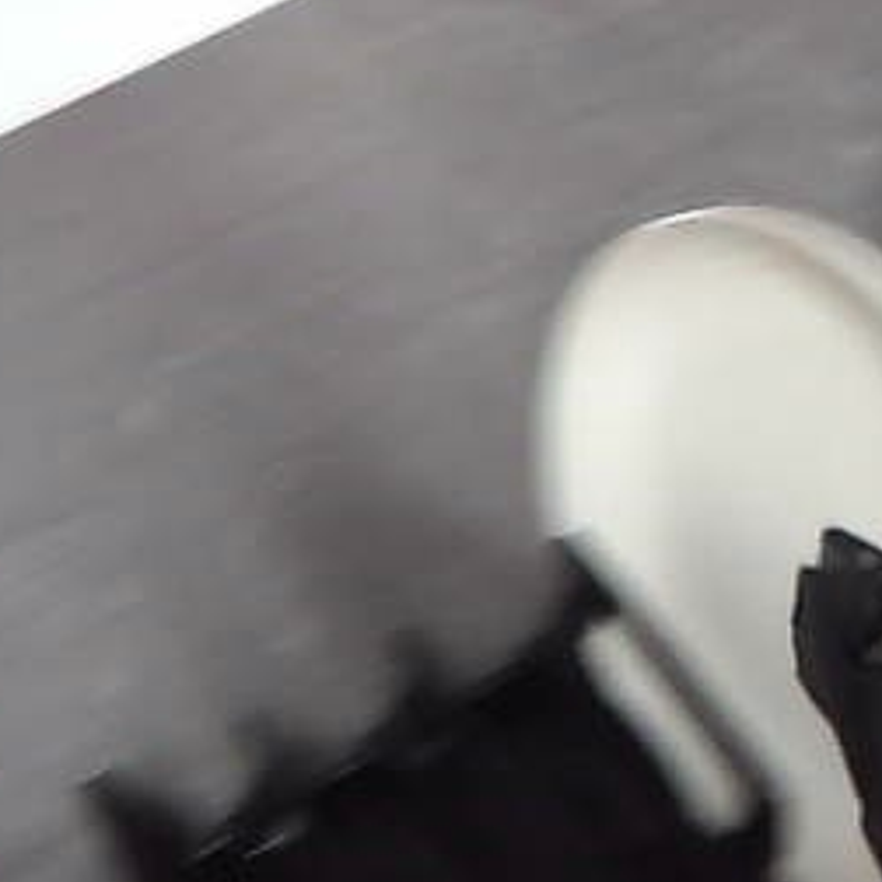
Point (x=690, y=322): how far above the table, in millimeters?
It's 120 millimetres up.
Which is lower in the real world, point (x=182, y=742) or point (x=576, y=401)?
Point (x=182, y=742) is lower.
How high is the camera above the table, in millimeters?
It's 514 millimetres up.
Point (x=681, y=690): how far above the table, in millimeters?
Its height is 45 millimetres.
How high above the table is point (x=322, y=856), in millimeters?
Its height is 21 millimetres.
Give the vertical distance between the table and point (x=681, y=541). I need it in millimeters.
It's 56 millimetres up.
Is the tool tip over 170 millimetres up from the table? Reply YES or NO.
YES
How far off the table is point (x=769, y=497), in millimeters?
Its height is 86 millimetres.
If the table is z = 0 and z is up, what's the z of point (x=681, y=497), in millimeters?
It's 64 millimetres up.
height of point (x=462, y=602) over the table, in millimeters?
It's 0 millimetres up.
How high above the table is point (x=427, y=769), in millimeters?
It's 20 millimetres up.
